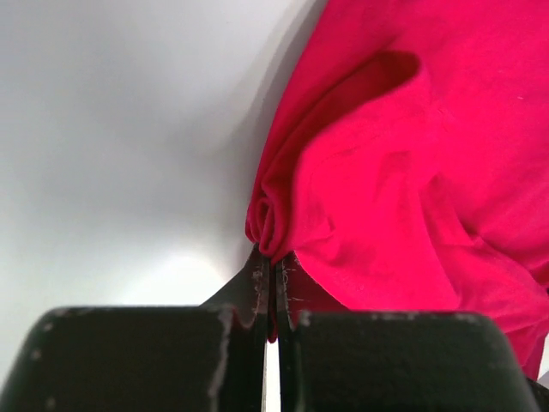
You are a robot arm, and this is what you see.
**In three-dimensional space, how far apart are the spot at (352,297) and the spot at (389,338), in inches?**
Estimated: 6.6 in.

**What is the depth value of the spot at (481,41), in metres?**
0.145 m.

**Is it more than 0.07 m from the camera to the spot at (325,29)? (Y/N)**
Y.

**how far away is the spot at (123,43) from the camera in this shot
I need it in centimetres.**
I'd say 9.7 cm.

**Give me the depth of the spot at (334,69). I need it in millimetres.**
It's about 128 mm away.

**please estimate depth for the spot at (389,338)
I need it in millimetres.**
It's about 33 mm away.

